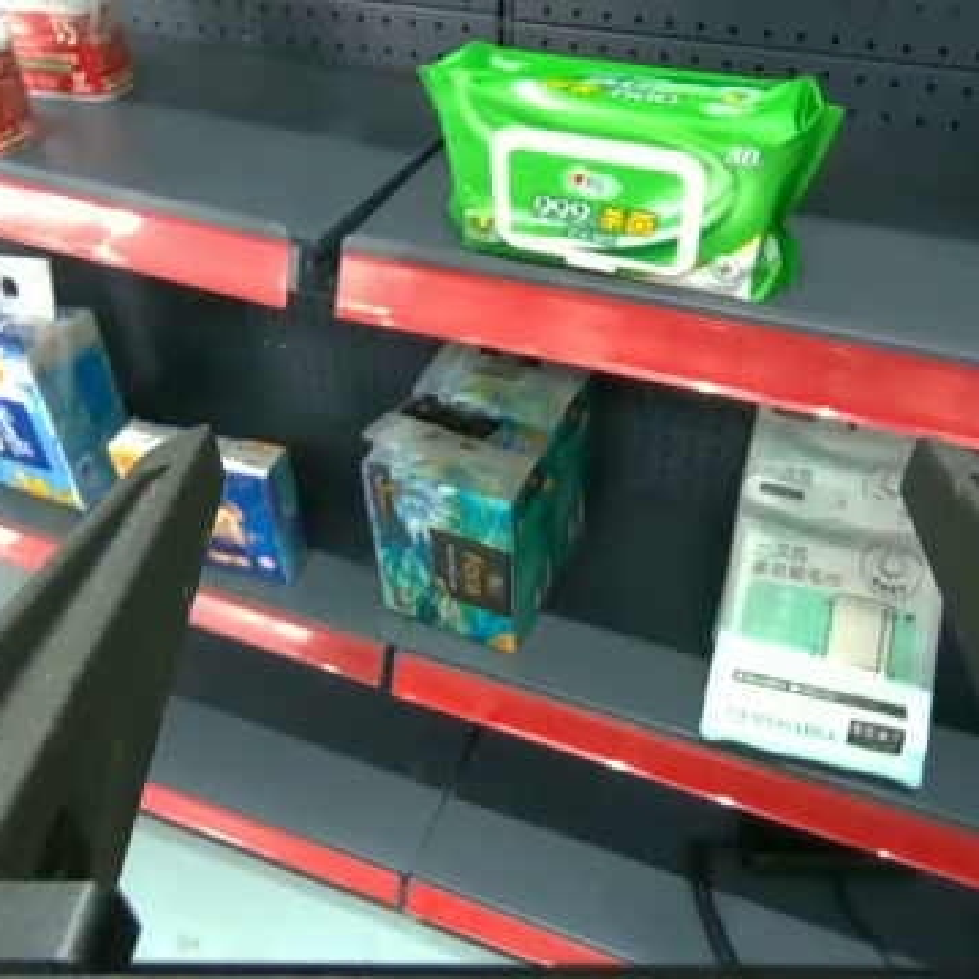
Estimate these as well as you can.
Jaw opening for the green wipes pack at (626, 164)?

roughly 4.2 inches

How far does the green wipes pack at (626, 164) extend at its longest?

roughly 7.5 inches

